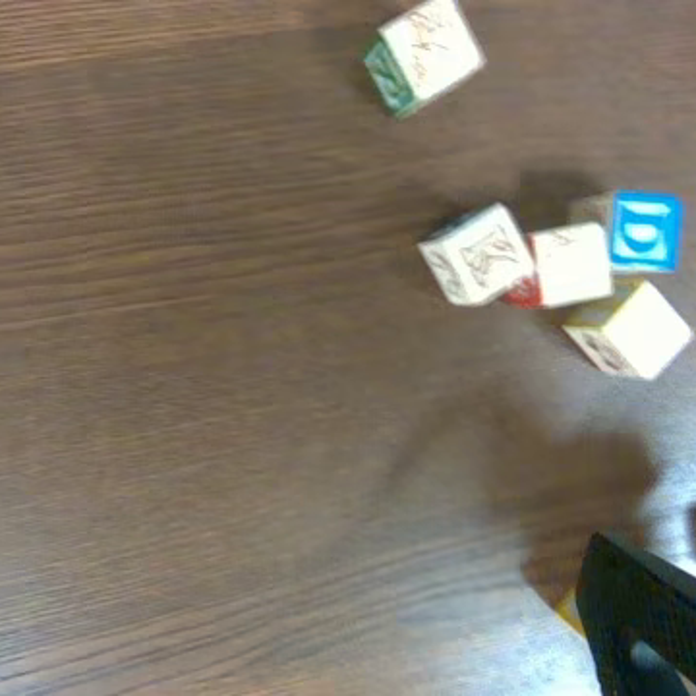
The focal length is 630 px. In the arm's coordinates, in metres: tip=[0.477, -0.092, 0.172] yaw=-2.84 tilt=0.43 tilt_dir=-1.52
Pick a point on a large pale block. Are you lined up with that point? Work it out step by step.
Large pale block: at (476, 254)
Where the gripper would land: (225, 409)
Gap right in the image ≈ 0.099 m
Gap up in the image ≈ 0.067 m
Image right, in the arm's axes = (cos(yaw), sin(yaw)) = (cos(-2.84), sin(-2.84)) = (-0.955, -0.297)
Image up, in the arm's axes = (-sin(yaw), cos(yaw)) = (0.297, -0.955)
Move = gap right · image right + gap up · image up = 0.099 · (-0.955, -0.297) + 0.067 · (0.297, -0.955) = (-0.075, -0.093) m
Goal = tip + move = (0.477, -0.092) + (-0.075, -0.093) = (0.402, -0.185) m
Distance to move = √((-0.075)² + (-0.093)²) = 0.119 m
Lined up (within 0.02 m)? 0.119 ≥ 0.02, so no
